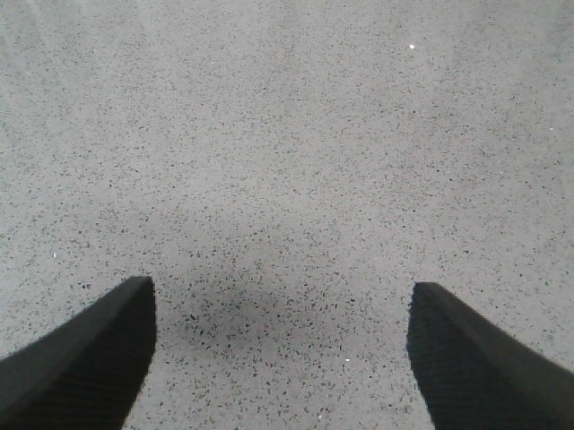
what is distance of the point at (444, 193) to the camera
[A] 0.393 meters [B] 0.179 meters [C] 0.861 meters
A
I want to know how far the point at (35, 406) is from the camera.
[A] 0.018 meters [B] 0.035 meters [C] 0.136 meters [D] 0.069 meters
D
Give me the difference in range between the point at (61, 264) and the point at (512, 358), the first being farther.
[A] 0.160 meters [B] 0.257 meters [C] 0.100 meters [D] 0.413 meters
B
